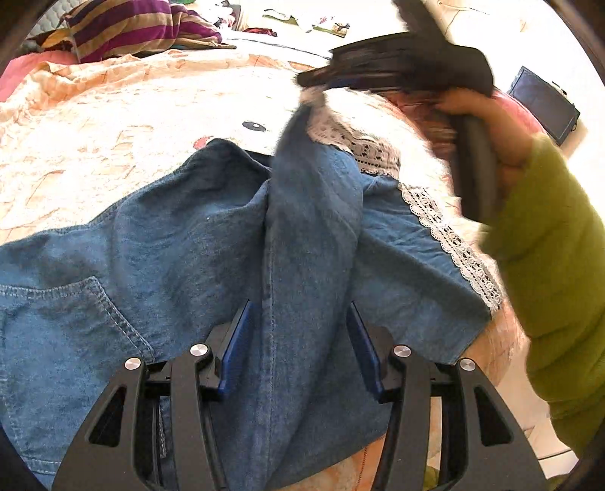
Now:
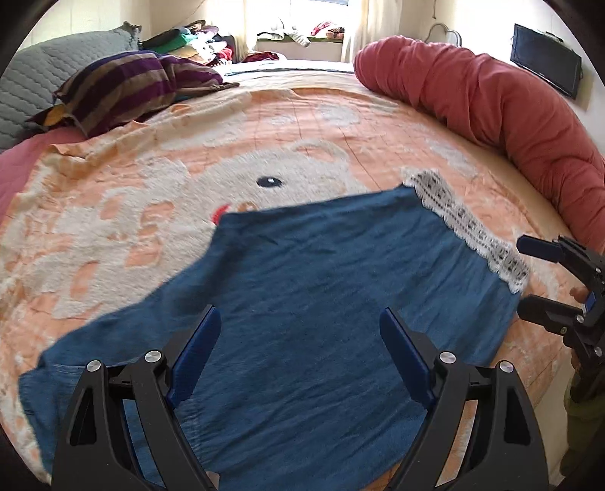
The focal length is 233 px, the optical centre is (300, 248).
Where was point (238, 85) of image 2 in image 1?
[236, 48]
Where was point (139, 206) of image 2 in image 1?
[117, 126]
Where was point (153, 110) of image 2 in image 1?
[149, 52]
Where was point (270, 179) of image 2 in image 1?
[256, 125]
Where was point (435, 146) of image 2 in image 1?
[412, 142]
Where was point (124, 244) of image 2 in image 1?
[94, 157]
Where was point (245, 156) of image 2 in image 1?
[234, 102]
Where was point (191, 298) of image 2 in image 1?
[158, 204]
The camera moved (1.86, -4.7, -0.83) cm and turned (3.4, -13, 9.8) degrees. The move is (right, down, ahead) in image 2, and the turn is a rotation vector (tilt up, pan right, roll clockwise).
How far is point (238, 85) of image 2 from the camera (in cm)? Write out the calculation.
Match in image 1: (236, 48)
Lens distortion: too large to triangulate
Depth by eye: about 67.3 cm
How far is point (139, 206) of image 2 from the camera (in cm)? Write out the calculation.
Match in image 1: (117, 126)
Lens distortion: too large to triangulate
Depth by eye: about 25.8 cm
